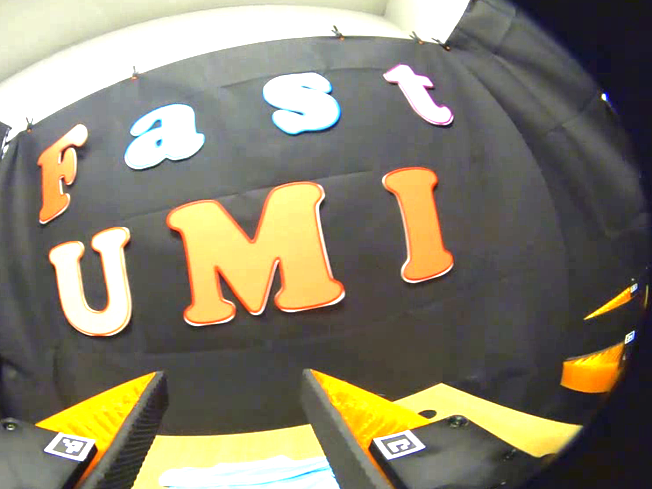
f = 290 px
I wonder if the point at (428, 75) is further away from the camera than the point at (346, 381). yes
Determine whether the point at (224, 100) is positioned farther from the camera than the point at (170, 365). yes
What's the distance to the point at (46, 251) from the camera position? roughly 54.9 centimetres
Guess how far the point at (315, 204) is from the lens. roughly 67.5 centimetres
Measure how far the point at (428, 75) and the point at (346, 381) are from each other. roughly 117.0 centimetres
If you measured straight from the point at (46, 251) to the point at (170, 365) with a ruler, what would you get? roughly 59.1 centimetres
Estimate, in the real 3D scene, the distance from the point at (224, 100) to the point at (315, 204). roughly 45.9 centimetres
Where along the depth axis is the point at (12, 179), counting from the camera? roughly 53.9 centimetres
